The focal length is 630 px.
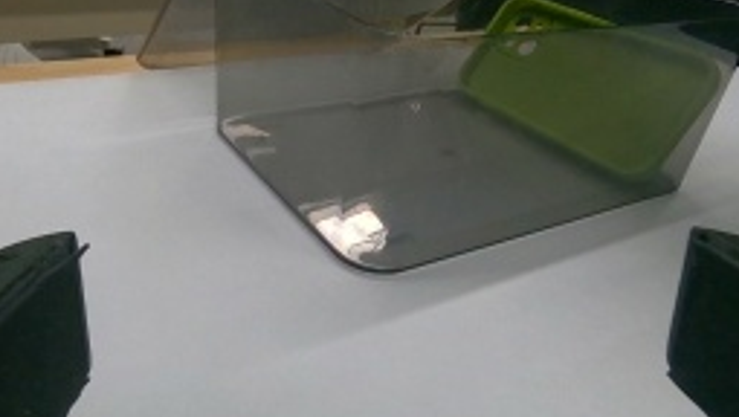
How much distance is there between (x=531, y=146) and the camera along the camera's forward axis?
0.877 feet

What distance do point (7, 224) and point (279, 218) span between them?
116mm

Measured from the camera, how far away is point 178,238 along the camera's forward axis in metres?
0.259

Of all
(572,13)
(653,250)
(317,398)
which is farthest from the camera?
(572,13)

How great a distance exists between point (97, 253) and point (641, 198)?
10.80 inches

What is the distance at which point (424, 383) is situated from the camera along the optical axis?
8.26 inches

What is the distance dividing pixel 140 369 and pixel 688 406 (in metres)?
0.181

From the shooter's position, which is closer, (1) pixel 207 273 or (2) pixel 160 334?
(2) pixel 160 334

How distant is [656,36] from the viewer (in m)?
0.278

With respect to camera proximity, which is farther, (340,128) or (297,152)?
(297,152)

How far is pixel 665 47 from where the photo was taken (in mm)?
286

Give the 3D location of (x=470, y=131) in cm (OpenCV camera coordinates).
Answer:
(3.7, -2.9, 24.1)

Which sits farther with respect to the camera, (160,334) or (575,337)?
(575,337)

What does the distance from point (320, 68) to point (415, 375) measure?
0.385ft

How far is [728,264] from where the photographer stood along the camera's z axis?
7.9cm

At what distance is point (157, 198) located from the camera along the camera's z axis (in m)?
0.283

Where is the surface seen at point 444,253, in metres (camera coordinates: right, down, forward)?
(0.031, 0.019, 0.271)

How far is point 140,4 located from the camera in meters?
1.388

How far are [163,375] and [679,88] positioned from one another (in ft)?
0.865

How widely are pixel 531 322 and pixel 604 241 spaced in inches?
3.28

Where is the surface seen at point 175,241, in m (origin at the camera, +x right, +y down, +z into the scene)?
(-0.082, 0.014, 0.257)

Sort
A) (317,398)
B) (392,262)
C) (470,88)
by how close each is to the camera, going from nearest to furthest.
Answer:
(317,398) → (470,88) → (392,262)

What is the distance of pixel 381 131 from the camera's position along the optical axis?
0.224 metres
